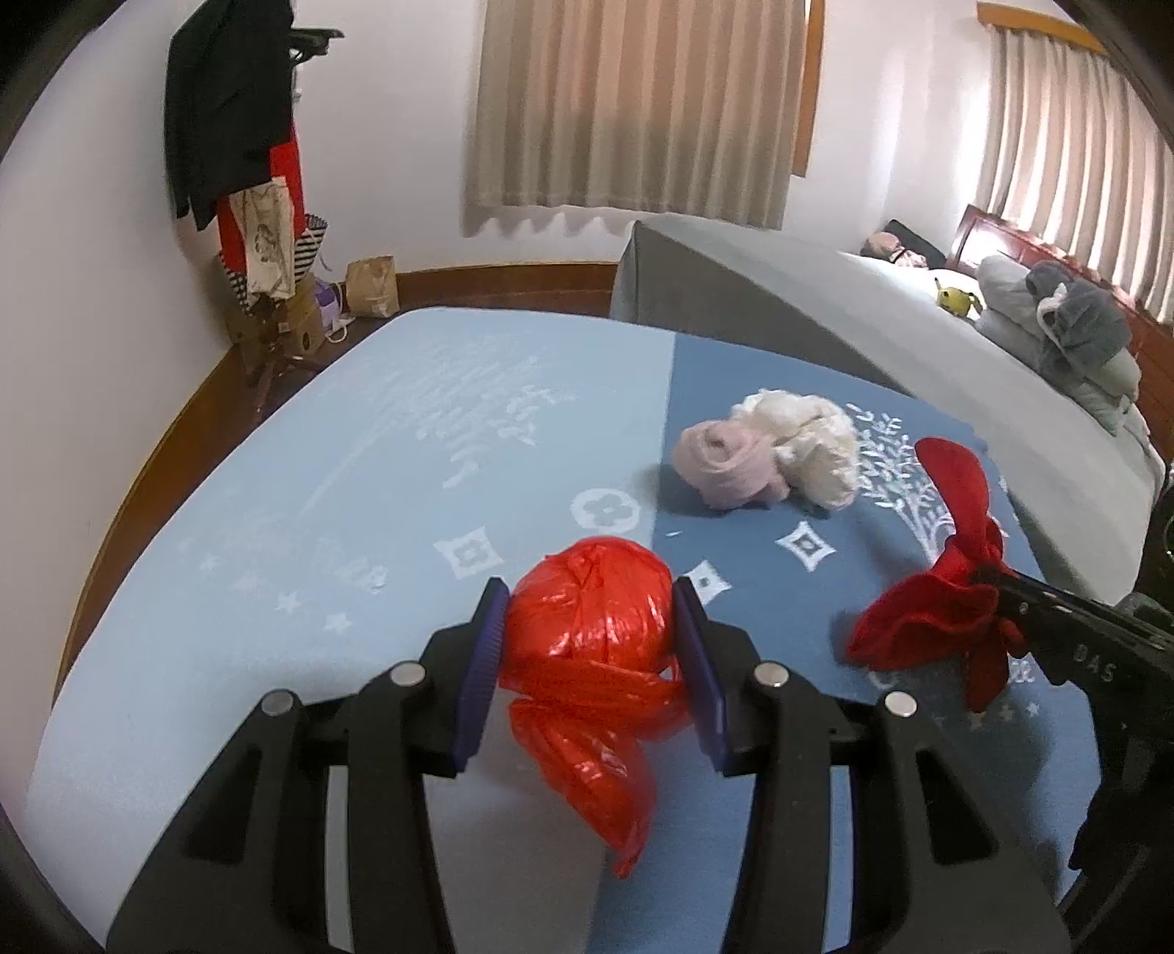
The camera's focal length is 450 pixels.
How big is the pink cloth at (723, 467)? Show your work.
True span ~ 4.3 cm
Edges: (686, 482), (771, 450)
Span in pixels = sqrt((771 - 686)**2 + (482 - 450)**2) = 91 px
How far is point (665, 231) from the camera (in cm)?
130.9
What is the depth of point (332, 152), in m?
1.271
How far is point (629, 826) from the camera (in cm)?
8.8
